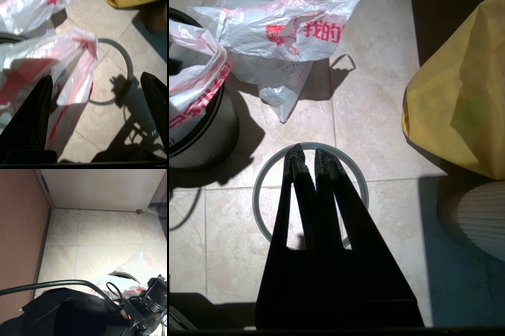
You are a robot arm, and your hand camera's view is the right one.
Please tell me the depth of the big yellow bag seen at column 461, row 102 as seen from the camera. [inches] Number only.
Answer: 21.4
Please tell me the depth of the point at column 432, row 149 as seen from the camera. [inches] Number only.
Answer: 25.6
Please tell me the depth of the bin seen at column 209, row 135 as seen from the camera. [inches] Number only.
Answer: 16.3
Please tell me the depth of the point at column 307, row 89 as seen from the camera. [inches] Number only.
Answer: 26.9
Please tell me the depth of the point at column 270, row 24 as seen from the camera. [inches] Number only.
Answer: 15.8
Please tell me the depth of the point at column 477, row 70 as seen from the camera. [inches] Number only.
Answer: 19.1
